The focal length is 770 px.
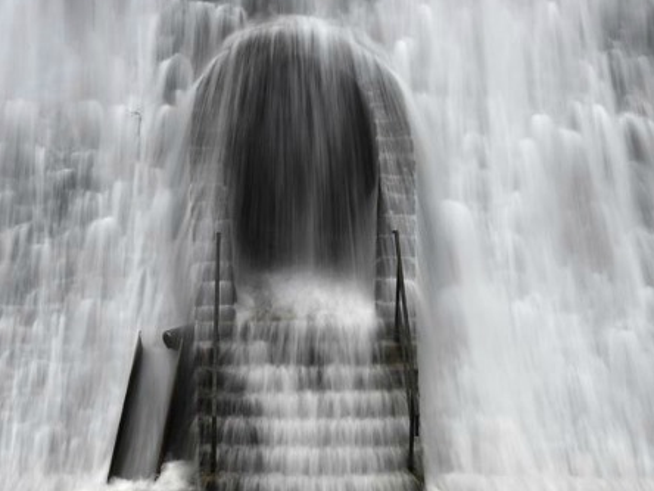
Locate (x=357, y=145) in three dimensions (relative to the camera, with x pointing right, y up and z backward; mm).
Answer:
(347, 1161, -9002)

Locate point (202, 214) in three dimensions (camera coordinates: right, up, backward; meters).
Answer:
(-1.23, 0.30, -7.56)

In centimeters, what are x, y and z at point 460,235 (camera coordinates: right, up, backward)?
(149, 11, -871)

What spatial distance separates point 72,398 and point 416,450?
11.8 feet

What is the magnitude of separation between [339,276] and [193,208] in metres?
2.16

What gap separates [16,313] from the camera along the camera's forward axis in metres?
8.25

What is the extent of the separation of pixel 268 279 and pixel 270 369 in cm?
203

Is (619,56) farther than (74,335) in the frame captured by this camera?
Yes

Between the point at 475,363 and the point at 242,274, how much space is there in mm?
2833

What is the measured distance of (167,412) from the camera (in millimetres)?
7278

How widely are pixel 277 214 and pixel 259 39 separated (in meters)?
2.20

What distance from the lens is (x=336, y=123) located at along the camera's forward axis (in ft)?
29.0

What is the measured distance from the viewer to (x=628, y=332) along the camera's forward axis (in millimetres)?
8495

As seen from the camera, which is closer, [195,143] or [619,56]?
[195,143]

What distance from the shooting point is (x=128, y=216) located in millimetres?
8676

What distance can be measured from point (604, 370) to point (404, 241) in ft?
8.59

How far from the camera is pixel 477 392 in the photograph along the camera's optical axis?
7928 mm

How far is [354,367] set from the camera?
7.13m

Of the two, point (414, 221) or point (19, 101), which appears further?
point (19, 101)

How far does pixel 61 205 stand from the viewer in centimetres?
870

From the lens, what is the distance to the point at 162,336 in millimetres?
7826
